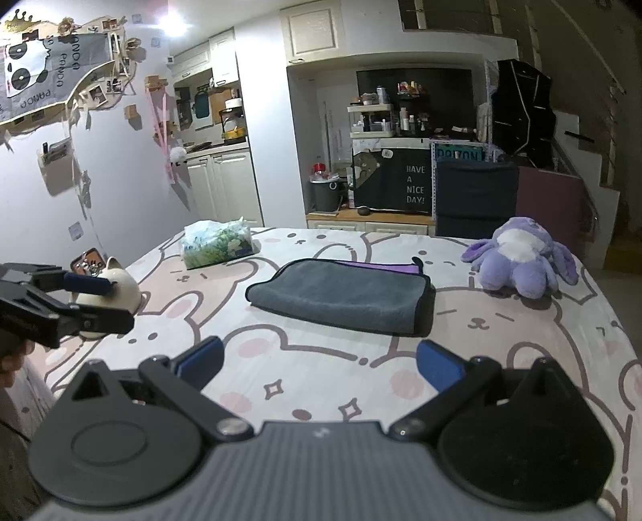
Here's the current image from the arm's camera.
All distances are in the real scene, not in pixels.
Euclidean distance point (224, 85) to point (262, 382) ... 266.0 cm
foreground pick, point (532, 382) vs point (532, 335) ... point (532, 382)
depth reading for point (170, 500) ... 3.3 cm
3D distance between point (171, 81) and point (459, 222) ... 147.2 cm
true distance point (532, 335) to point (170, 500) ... 48.3 cm
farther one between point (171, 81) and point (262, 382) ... point (171, 81)
